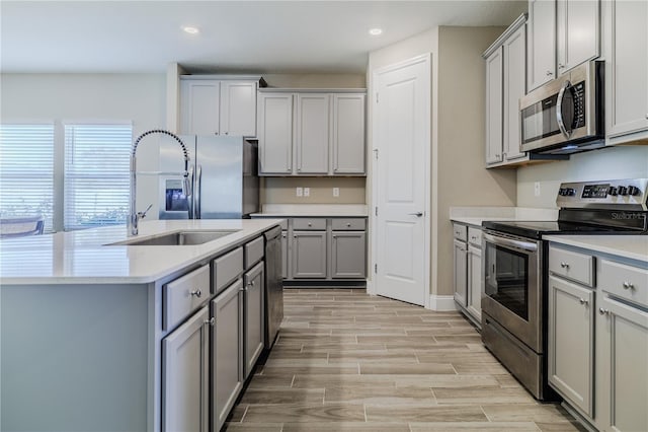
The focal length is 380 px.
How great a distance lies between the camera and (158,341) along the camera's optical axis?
1.04m

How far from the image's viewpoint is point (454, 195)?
3715 mm

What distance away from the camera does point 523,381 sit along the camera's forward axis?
2100mm

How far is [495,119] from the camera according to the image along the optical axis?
3449 millimetres

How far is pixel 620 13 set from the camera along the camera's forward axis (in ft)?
6.19

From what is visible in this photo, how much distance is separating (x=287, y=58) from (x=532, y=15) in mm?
2754

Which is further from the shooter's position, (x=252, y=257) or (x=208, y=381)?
(x=252, y=257)

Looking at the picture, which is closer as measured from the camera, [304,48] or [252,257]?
[252,257]

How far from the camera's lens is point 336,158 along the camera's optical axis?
492cm

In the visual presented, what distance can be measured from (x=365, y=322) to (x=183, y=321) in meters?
2.32

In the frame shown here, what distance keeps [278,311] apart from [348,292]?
5.70 ft

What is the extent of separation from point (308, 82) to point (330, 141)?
99 centimetres

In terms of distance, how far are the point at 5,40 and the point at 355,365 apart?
4.96 m

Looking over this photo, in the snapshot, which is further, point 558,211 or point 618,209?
point 558,211

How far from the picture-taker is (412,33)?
12.7 feet

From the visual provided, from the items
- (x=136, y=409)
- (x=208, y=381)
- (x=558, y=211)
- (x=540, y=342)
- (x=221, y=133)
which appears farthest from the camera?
(x=221, y=133)

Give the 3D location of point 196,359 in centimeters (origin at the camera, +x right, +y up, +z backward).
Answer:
(-43, -49, -131)

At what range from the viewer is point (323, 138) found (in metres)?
4.92

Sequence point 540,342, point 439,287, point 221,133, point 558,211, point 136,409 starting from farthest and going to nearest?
1. point 221,133
2. point 439,287
3. point 558,211
4. point 540,342
5. point 136,409

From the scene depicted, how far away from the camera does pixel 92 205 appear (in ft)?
17.4

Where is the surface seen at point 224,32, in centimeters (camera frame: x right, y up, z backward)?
(-102, 188, -395)

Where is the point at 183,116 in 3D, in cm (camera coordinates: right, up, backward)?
(-178, 127, -488)

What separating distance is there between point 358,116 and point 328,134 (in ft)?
1.47
